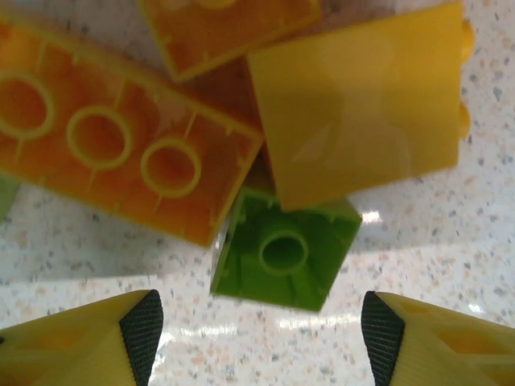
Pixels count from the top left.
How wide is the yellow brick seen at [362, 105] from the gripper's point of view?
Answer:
3.8 cm
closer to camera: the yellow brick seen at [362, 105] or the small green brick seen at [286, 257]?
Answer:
the yellow brick
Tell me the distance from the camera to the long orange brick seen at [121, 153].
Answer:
6.8 cm
